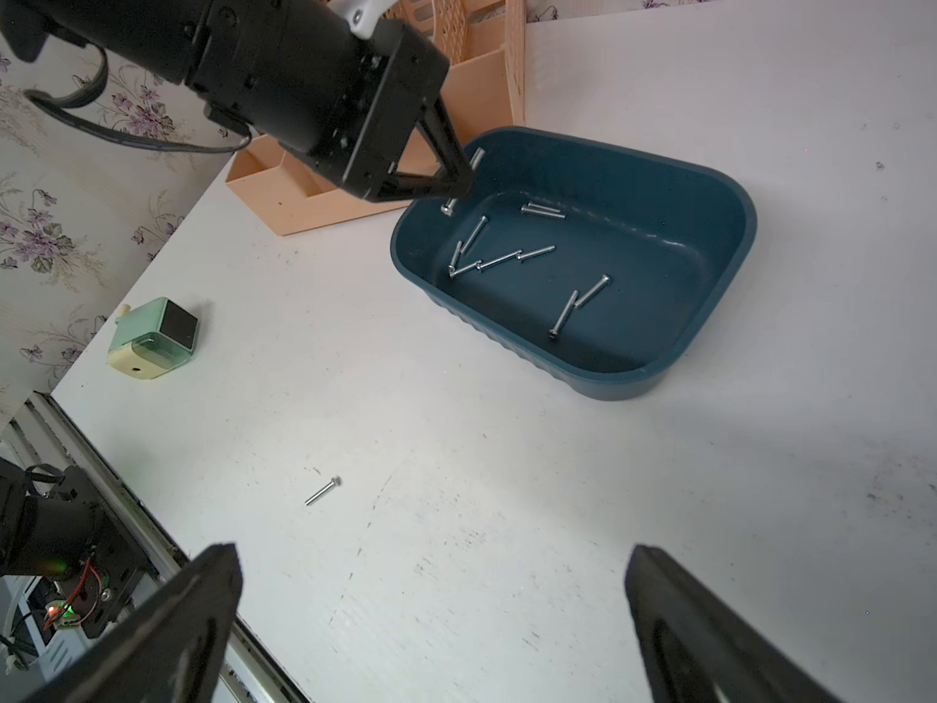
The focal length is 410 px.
- the dark teal storage box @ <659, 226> separation from fingertips: 32.5 centimeters.
- distance from fingertips to the screw @ <569, 305>: 27.5 centimeters.
